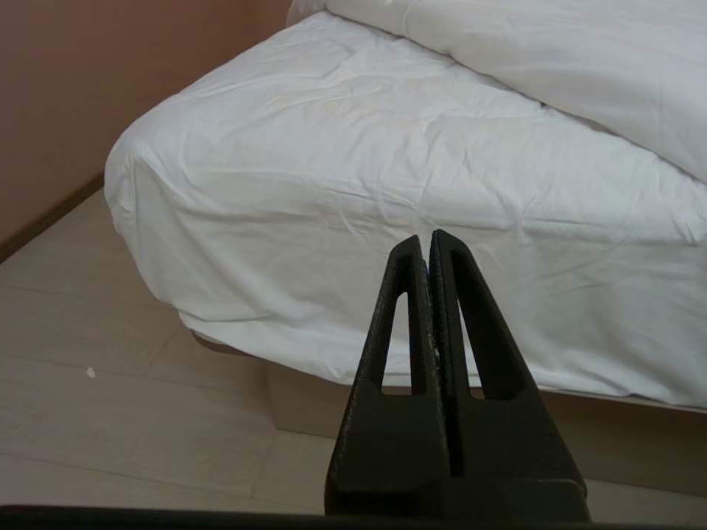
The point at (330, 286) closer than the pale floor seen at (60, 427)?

yes

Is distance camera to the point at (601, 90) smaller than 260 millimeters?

no

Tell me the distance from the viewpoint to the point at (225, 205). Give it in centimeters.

55.6 centimeters

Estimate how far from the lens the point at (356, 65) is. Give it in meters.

0.760 meters

